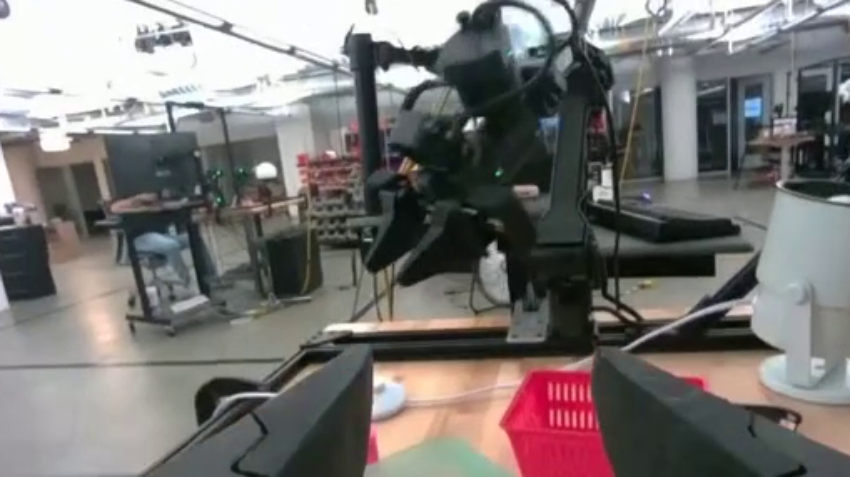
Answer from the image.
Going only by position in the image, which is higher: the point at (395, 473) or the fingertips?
the fingertips

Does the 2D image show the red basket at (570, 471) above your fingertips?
no

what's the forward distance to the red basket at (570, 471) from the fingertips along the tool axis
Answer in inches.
9.5

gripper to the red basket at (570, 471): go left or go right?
right

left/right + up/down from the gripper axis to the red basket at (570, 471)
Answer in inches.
3.6 to the right, then 9.0 down

